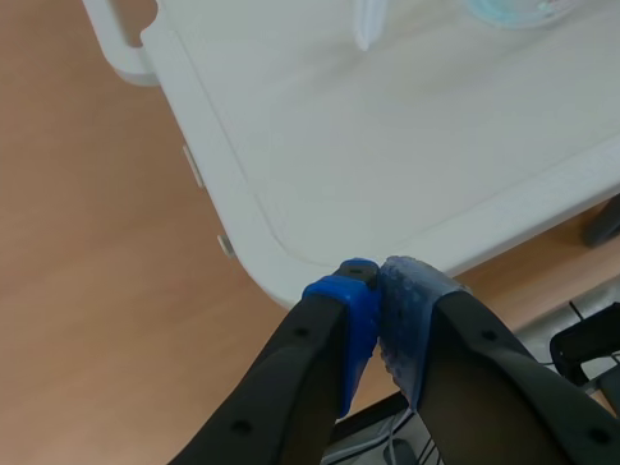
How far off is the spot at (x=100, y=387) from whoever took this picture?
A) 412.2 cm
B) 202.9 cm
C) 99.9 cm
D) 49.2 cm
D
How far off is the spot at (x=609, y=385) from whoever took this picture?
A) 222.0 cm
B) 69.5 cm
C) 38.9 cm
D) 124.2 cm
C
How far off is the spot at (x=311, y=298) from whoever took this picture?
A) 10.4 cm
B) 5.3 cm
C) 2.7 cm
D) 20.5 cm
A
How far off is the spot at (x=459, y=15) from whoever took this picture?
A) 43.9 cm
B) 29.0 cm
B
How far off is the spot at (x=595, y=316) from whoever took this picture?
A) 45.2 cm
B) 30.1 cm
A
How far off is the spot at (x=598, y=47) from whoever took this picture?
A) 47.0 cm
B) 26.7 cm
B
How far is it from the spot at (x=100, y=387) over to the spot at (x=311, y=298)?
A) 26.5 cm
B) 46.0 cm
B
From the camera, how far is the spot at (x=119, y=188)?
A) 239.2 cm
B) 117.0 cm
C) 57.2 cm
C
